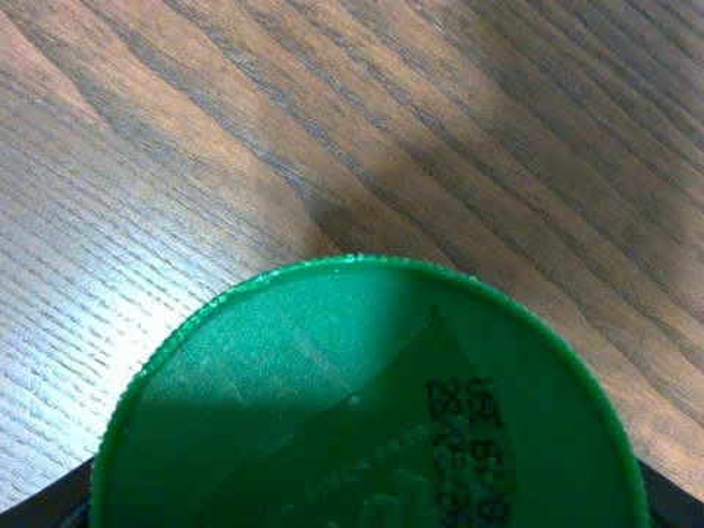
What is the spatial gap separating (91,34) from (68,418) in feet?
0.357

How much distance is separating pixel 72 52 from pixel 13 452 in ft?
0.380

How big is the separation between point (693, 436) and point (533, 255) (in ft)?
0.259

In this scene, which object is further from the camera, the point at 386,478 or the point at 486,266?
the point at 486,266

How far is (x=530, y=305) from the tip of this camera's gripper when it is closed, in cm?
7.4

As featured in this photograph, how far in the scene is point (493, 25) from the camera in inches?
5.27

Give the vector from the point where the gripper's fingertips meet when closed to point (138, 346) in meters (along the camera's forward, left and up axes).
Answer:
(0.043, 0.062, 0.010)

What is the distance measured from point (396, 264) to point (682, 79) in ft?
0.430

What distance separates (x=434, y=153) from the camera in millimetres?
136

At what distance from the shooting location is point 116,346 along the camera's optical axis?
5.41 inches

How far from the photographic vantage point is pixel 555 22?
0.441ft

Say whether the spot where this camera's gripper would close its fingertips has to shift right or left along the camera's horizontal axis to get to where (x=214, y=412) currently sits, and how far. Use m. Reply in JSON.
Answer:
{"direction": "left", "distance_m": 0.017}

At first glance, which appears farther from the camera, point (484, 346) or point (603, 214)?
point (603, 214)

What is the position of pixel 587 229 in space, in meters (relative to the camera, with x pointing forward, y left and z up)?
(0.140, -0.070, 0.010)

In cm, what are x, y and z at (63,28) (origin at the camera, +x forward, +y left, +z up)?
(12.9, 7.8, 6.4)

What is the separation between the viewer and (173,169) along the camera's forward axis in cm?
13.4

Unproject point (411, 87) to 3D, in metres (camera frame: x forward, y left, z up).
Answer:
(0.134, -0.017, 0.050)

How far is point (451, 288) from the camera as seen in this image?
6.0 centimetres

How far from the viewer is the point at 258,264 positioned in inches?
5.40

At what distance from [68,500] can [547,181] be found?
0.134m

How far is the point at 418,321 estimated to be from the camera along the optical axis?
0.060 meters

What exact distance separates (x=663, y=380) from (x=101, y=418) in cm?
17.1

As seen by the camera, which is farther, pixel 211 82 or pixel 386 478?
pixel 211 82

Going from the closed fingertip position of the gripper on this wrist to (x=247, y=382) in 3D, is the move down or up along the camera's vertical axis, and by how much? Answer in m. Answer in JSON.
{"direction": "up", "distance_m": 0.019}

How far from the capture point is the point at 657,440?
0.147 m
